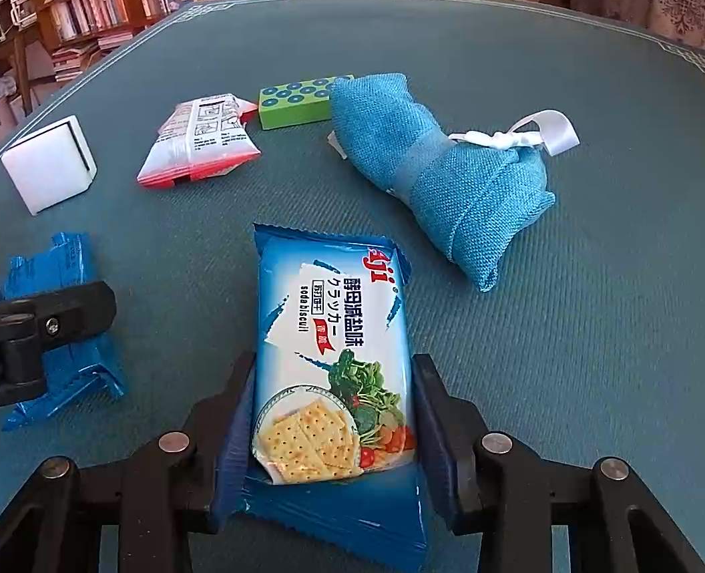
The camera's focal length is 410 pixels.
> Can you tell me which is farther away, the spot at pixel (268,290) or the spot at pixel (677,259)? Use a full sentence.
Given the spot at pixel (268,290) and the spot at pixel (677,259), the farther one from the lens is the spot at pixel (677,259).
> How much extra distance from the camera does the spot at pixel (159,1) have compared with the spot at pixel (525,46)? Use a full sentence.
The difference in camera distance, the spot at pixel (159,1) minus the spot at pixel (525,46), is 37.2 inches.
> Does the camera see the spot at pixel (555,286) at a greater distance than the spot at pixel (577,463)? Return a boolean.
True
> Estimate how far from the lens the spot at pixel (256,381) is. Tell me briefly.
The spot at pixel (256,381) sits 4.2 inches from the camera.
